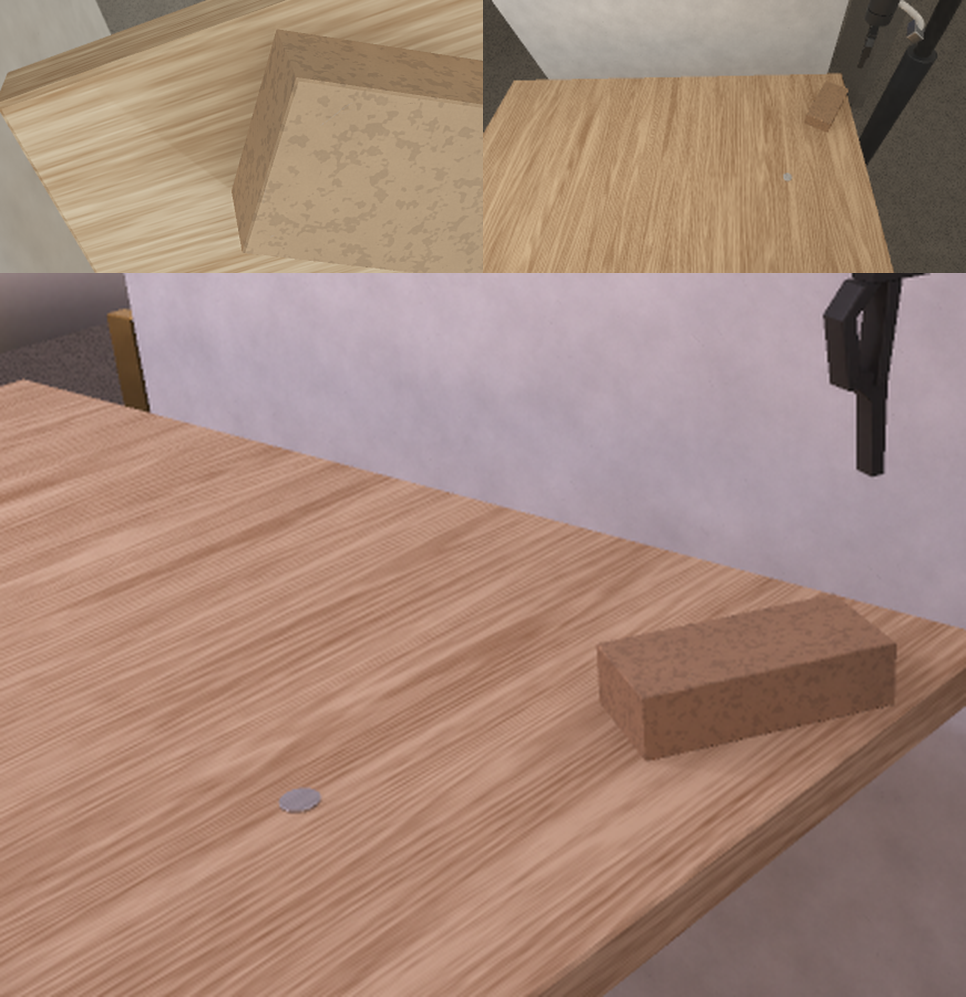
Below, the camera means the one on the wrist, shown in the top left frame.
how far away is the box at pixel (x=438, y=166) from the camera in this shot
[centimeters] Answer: 21.9
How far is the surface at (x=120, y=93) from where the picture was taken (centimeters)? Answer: 23.4
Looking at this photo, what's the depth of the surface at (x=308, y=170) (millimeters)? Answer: 214
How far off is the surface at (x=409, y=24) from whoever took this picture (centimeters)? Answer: 23.4
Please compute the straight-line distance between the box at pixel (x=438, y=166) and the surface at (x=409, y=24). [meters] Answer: 0.050
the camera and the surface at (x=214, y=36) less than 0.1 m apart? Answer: nope
